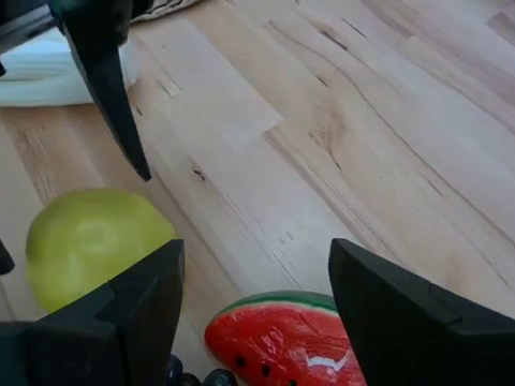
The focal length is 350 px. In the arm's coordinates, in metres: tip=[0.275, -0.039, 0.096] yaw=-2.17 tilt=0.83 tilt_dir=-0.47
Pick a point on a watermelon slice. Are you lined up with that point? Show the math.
Watermelon slice: pixel (276, 336)
Where the gripper would land if lowered vertically: (269, 296)
Offset right in the image ≈ 0.002 m
Offset up in the image ≈ -0.018 m
Image right, in the arm's axes = (cos(yaw), sin(yaw)) = (cos(-2.17), sin(-2.17)) = (-0.564, -0.826)
Image up, in the arm's axes = (-sin(yaw), cos(yaw)) = (0.826, -0.564)
Move = offset right · image right + offset up · image up = 0.002 · (-0.564, -0.826) + (-0.018) · (0.826, -0.564) = (-0.016, 0.008) m
New position = tip + move = (0.275, -0.039) + (-0.016, 0.008) = (0.259, -0.031) m
Distance to move = √((-0.016)² + 0.008²) = 0.018 m
Lined up (within 0.02 m)? 0.018 < 0.02, so yes
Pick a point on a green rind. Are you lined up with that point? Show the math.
Green rind: pixel (309, 299)
Where the gripper would land if lowered vertically: (269, 296)
Offset right in the image ≈ 0.019 m
Offset up in the image ≈ -0.003 m
Image right, in the arm's axes = (cos(yaw), sin(yaw)) = (cos(-2.17), sin(-2.17)) = (-0.564, -0.826)
Image up, in the arm's axes = (-sin(yaw), cos(yaw)) = (0.826, -0.564)
Move = offset right · image right + offset up · image up = 0.019 · (-0.564, -0.826) + (-0.003) · (0.826, -0.564) = (-0.013, -0.014) m
New position = tip + move = (0.275, -0.039) + (-0.013, -0.014) = (0.262, -0.053) m
Distance to move = √((-0.013)² + (-0.014)²) = 0.019 m
Lined up (within 0.02 m)? 0.019 < 0.02, so yes
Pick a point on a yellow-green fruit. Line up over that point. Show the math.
Yellow-green fruit: pixel (99, 228)
Where the gripper would land if lowered vertically: (269, 296)
Offset right in the image ≈ -0.076 m
Offset up in the image ≈ 0.024 m
Image right, in the arm's axes = (cos(yaw), sin(yaw)) = (cos(-2.17), sin(-2.17)) = (-0.564, -0.826)
Image up, in the arm's axes = (-sin(yaw), cos(yaw)) = (0.826, -0.564)
Move = offset right · image right + offset up · image up = -0.076 · (-0.564, -0.826) + 0.024 · (0.826, -0.564) = (0.063, 0.049) m
New position = tip + move = (0.275, -0.039) + (0.063, 0.049) = (0.338, 0.010) m
Distance to move = √(0.063² + 0.049²) = 0.080 m
Lined up before moving (within 0.02 m)? 0.080 ≥ 0.02, so no
